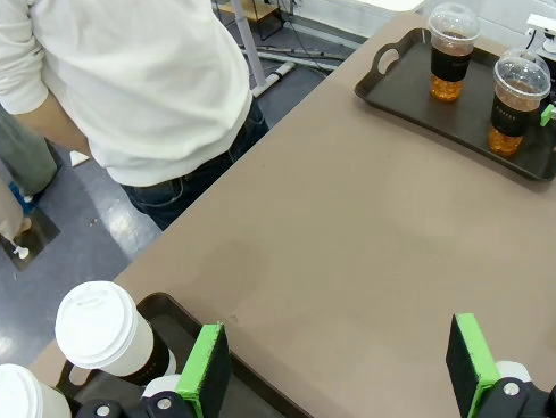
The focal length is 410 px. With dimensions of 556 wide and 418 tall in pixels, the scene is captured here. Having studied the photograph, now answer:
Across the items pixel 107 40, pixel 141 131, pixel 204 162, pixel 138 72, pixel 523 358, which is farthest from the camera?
pixel 204 162

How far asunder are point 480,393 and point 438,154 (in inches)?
23.64

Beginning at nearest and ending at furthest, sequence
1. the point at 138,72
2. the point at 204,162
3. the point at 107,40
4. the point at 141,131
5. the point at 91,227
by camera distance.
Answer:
the point at 107,40, the point at 138,72, the point at 141,131, the point at 204,162, the point at 91,227

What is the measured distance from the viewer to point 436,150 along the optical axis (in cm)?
64.5

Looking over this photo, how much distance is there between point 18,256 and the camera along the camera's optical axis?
5.765ft

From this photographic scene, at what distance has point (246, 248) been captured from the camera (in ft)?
1.94

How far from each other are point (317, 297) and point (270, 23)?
239.3 cm

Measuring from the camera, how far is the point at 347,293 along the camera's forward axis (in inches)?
20.90

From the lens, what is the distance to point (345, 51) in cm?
226.7

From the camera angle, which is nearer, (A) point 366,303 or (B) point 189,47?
(A) point 366,303

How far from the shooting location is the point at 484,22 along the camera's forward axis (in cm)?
159.0

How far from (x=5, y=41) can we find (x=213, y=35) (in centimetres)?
33.2

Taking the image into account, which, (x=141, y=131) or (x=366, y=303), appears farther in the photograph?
(x=141, y=131)

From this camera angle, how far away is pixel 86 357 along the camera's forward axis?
34.1 centimetres

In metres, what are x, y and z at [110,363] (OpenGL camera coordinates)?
(-0.158, -0.149, -0.353)

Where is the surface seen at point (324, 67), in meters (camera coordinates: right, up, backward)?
(0.261, 0.770, -2.164)

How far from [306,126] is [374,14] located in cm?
171.1

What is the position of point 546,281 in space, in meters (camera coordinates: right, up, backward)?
(0.378, -0.102, -0.489)

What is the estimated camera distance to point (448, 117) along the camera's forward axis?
2.230 feet

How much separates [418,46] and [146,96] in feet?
1.92

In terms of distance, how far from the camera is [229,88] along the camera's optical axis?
716 millimetres

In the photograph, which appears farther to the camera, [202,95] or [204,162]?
[204,162]

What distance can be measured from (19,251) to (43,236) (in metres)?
0.15
